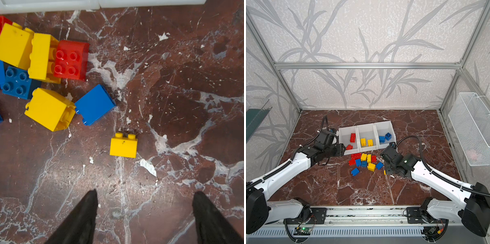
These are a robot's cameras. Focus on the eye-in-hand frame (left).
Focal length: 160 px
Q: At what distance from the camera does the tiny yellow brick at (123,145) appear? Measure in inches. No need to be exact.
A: 8 inches
